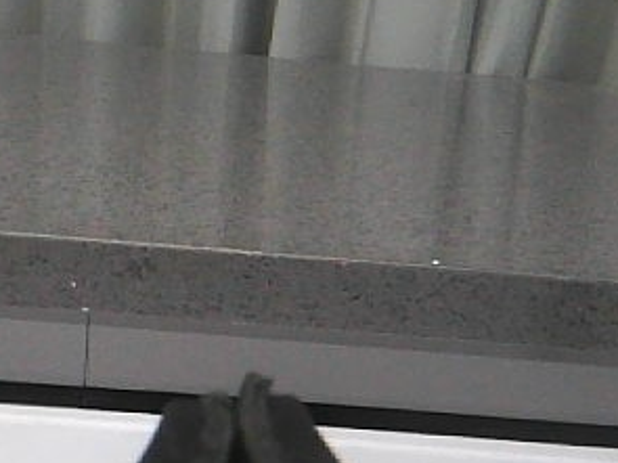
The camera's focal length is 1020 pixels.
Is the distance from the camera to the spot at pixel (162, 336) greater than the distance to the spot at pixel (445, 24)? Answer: No.
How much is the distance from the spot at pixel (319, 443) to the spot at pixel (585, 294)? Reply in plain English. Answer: 446 millimeters or so.
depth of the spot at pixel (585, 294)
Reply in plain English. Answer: 532 millimeters or so.
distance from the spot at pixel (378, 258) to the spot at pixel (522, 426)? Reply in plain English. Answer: It's about 129 millimeters.
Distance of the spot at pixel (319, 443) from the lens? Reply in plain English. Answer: It's about 108 millimeters away.
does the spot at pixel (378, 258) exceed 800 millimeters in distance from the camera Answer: No.
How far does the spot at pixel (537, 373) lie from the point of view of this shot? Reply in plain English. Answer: 554 millimeters.
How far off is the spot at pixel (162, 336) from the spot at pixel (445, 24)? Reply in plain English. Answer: ~672 millimeters
